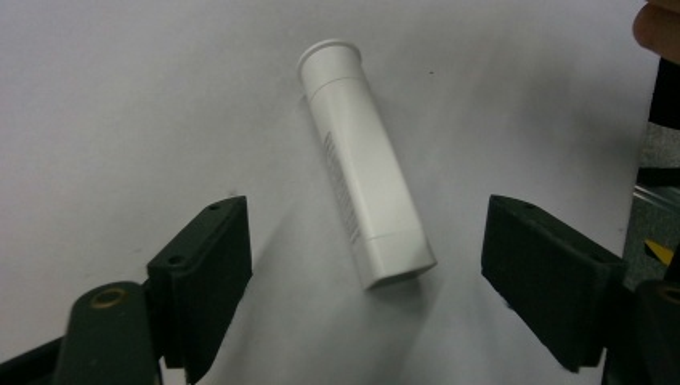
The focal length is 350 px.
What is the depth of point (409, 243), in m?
0.103
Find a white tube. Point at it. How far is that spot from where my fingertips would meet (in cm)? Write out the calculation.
Where the fingertips would meet: at (369, 215), depth ~ 11.4 cm
White tube: at (390, 247), depth ~ 10.2 cm
Forward = object depth - fingertip depth = 10.2 - 11.4 = -1.2 cm
Right of the fingertips ~ 0.5 cm
Down from the fingertips ~ 0.9 cm
Straight-line distance = sqrt(forward**2 + right**2 + down**2) = sqrt((-1.2)**2 + 0.5**2 + 0.9**2) = 1.6 cm
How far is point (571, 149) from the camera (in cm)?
15.5
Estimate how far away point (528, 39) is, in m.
0.188
